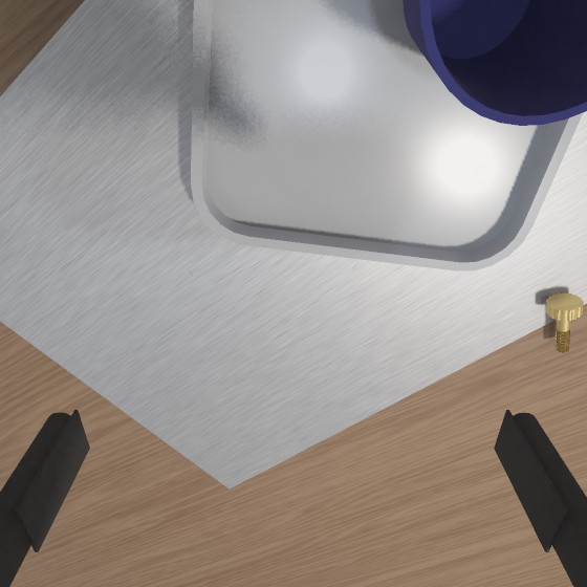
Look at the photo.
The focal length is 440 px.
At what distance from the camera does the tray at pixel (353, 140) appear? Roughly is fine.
22 centimeters

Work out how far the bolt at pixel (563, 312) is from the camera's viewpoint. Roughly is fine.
26 centimeters

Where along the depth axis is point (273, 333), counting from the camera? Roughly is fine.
29 centimeters

